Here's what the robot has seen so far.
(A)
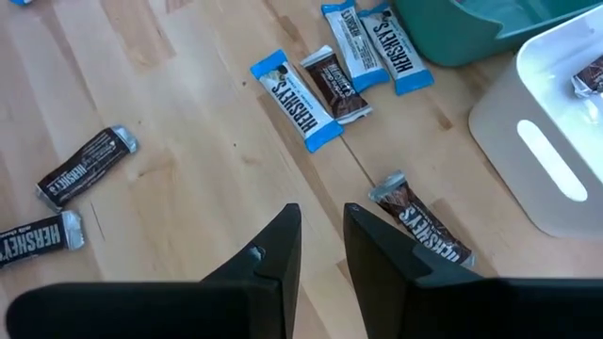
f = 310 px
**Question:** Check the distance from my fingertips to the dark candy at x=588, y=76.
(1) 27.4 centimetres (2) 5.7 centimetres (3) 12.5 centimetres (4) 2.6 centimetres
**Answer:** 1

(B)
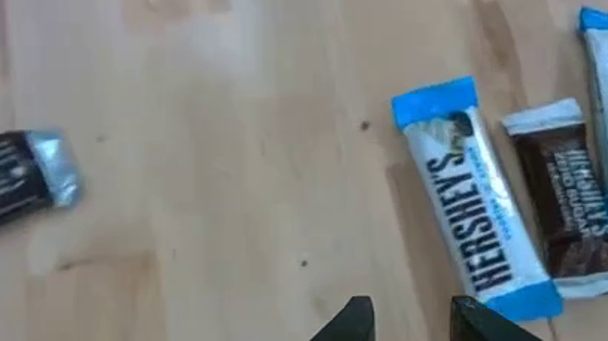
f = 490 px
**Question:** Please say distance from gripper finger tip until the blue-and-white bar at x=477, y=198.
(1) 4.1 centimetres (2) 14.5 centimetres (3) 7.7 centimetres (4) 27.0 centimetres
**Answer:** 3

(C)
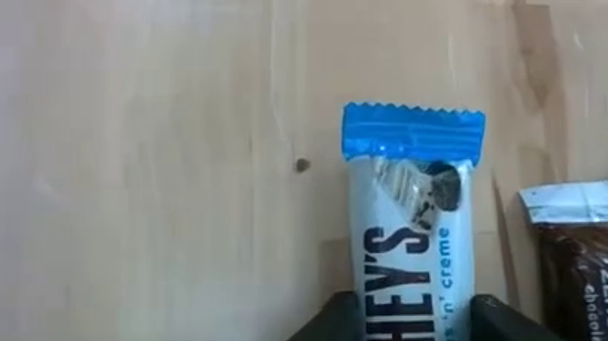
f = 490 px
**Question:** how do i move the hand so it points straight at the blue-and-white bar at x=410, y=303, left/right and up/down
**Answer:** 0.5 centimetres left, then 1.8 centimetres up

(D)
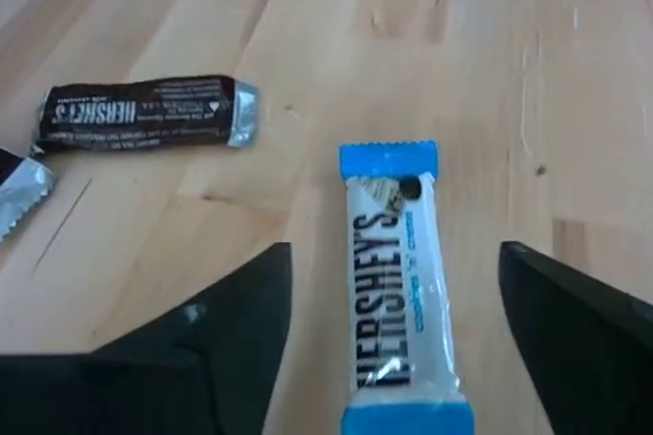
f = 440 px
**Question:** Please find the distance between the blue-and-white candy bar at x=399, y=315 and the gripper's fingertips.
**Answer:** 1.9 centimetres

